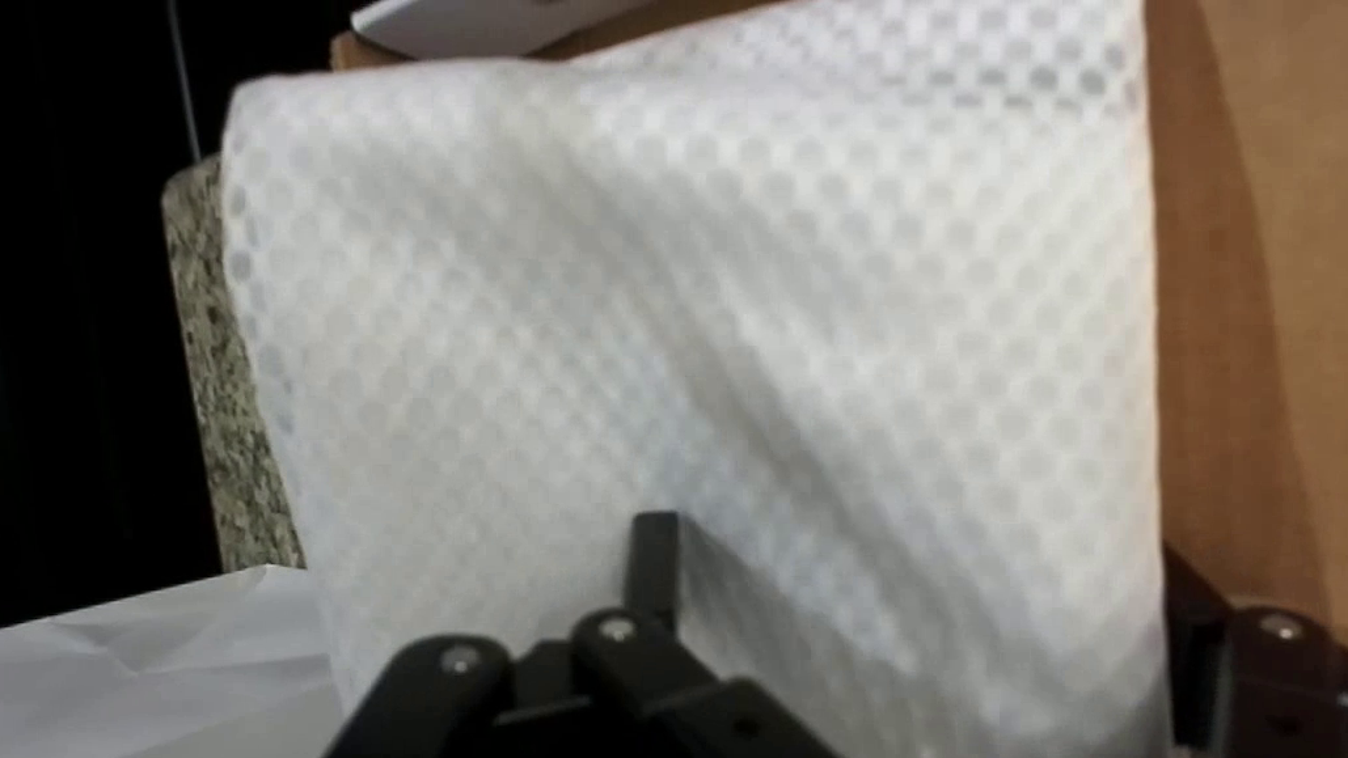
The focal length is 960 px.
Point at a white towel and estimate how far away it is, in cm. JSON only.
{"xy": [785, 301], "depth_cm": 13.3}
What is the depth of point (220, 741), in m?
0.237
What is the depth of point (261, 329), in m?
0.158
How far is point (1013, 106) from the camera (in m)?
0.122
